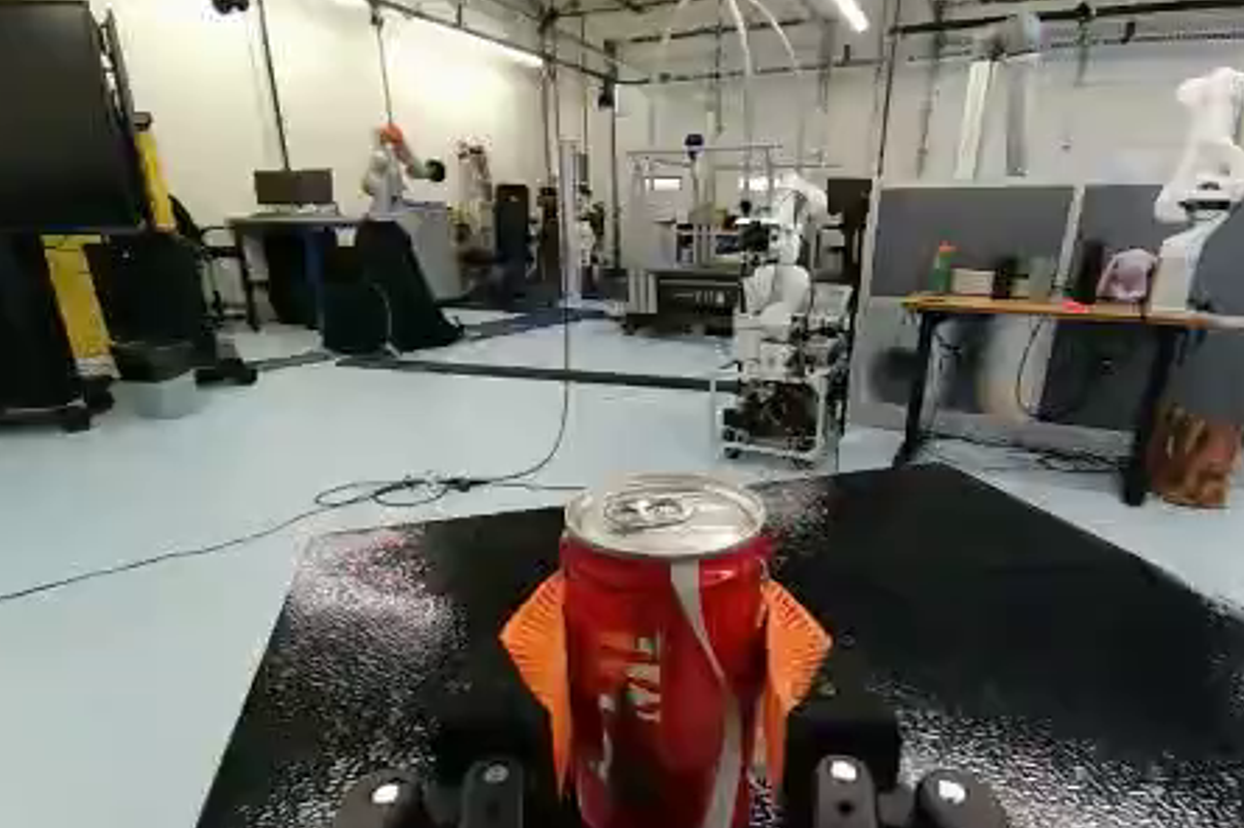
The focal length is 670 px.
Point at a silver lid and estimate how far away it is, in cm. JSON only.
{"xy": [652, 513], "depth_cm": 19.1}
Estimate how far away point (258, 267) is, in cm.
641.0
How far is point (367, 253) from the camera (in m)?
5.014
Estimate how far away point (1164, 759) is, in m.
0.249
